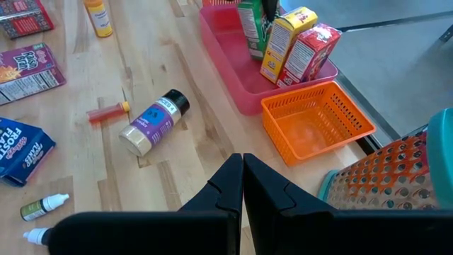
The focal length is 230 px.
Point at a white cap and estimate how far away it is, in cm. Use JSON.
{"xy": [54, 201], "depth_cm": 28.5}
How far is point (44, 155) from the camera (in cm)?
32.5
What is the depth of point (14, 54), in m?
0.379
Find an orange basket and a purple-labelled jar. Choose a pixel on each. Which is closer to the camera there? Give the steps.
Orange basket: pixel (315, 120), depth ≈ 42.2 cm
Purple-labelled jar: pixel (142, 134), depth ≈ 31.8 cm
Depths: 31.8 < 42.2
Closer: purple-labelled jar
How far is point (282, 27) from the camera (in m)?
0.378
